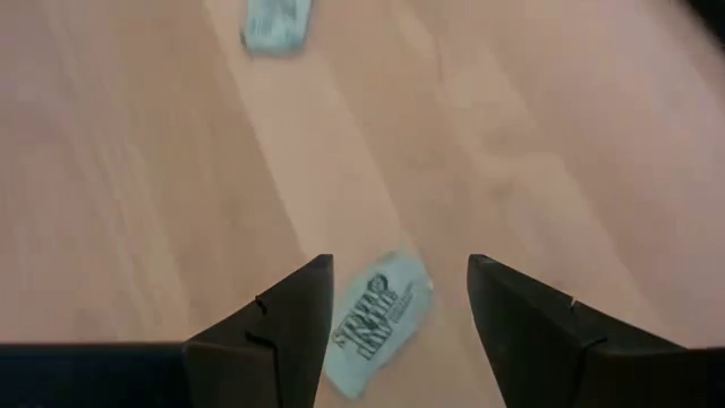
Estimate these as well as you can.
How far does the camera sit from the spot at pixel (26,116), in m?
About 0.156 m.
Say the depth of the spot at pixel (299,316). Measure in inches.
Around 2.8 in.
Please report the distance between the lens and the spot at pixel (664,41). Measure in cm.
Looks like 23.6 cm.
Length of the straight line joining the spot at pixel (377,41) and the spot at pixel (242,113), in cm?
Roughly 8.4 cm in a straight line.
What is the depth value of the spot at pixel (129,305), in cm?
13.8 cm or so.
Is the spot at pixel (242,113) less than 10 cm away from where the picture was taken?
No
